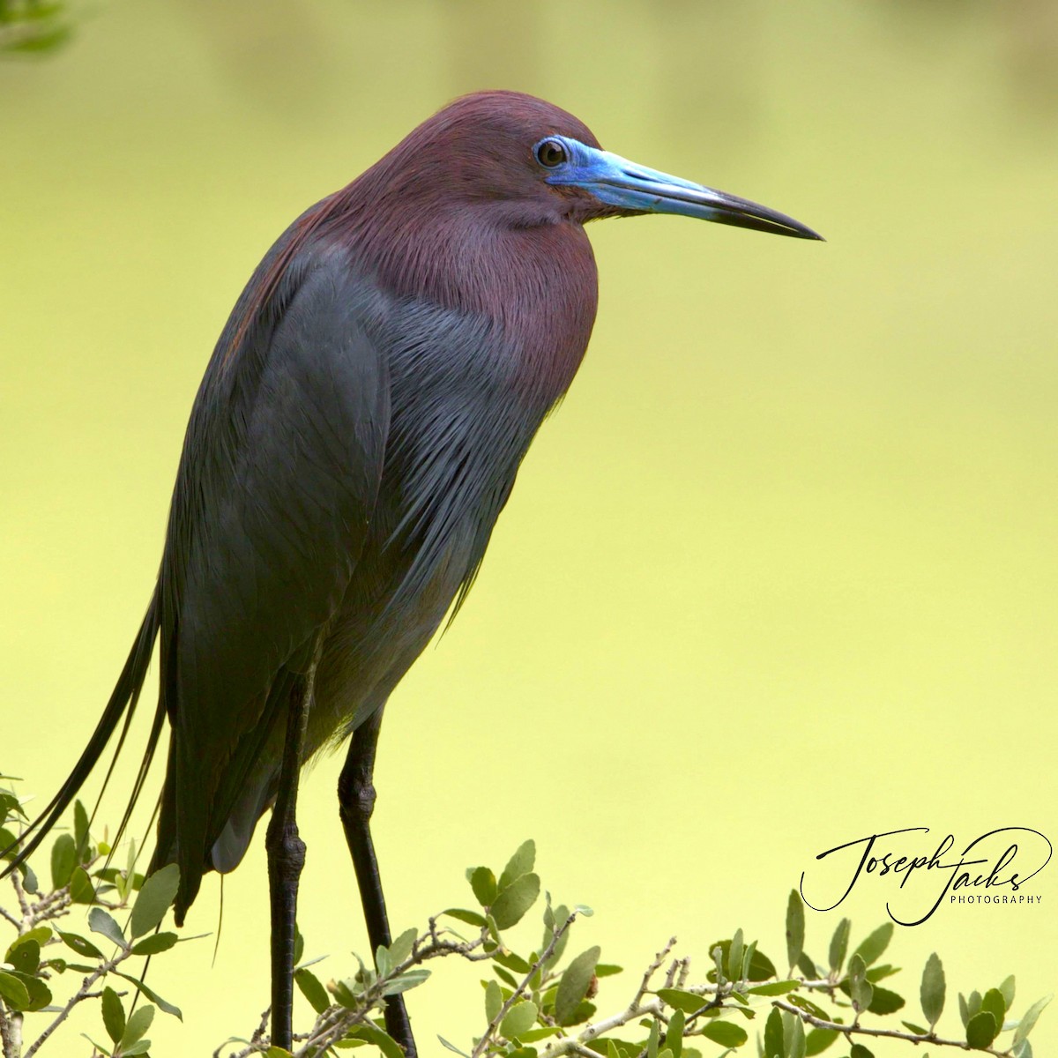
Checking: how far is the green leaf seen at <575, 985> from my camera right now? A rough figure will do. It's roughly 64 cm from the lens.
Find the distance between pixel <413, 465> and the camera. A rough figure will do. 66 cm from the camera.
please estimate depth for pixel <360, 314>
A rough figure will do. Maybe 65 cm.
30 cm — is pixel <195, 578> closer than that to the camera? No.
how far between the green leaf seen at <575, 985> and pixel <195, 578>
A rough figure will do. Just about 19 cm.
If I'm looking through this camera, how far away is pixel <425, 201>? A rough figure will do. 66 cm or so.
